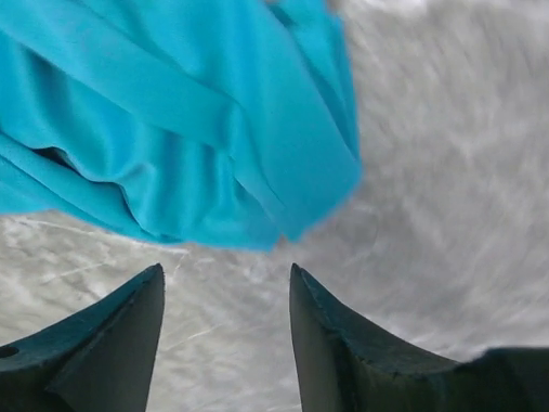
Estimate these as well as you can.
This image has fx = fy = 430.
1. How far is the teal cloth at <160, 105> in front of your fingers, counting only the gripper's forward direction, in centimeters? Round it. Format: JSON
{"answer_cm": 6}
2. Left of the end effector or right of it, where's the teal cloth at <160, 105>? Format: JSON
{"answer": "left"}
